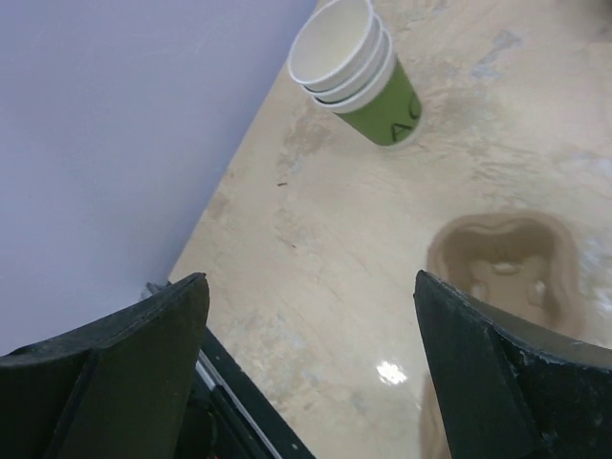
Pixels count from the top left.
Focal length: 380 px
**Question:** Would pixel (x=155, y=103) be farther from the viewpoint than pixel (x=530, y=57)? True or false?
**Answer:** true

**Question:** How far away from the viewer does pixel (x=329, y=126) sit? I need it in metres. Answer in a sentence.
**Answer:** The image puts pixel (x=329, y=126) at a depth of 0.500 m.

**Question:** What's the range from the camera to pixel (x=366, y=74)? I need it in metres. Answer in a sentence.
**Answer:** The camera is separated from pixel (x=366, y=74) by 0.313 m.

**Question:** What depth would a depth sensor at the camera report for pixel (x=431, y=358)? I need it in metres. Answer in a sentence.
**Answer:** Along the camera's viewing axis, pixel (x=431, y=358) is 0.128 m out.

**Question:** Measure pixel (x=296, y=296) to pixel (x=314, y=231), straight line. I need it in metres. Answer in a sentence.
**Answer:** A string stretched from pixel (x=296, y=296) to pixel (x=314, y=231) would measure 0.080 m.

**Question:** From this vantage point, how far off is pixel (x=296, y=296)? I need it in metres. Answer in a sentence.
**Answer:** Pixel (x=296, y=296) appears at a camera distance of 0.440 m.

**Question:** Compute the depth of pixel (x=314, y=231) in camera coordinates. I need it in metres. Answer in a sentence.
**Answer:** From the lens, pixel (x=314, y=231) is about 0.457 m away.

